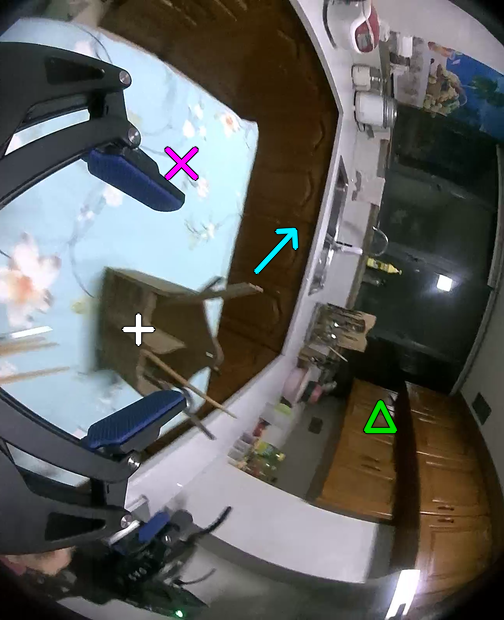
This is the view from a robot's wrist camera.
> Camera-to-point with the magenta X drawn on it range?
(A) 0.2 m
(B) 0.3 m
(B)
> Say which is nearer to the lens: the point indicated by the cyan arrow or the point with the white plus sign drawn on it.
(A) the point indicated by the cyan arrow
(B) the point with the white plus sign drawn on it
(B)
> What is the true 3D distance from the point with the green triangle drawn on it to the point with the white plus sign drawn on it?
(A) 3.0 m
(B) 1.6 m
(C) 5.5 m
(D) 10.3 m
(B)
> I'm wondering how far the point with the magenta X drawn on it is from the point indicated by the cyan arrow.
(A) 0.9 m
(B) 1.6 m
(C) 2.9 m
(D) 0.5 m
(A)
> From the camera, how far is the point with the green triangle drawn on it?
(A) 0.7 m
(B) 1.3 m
(B)
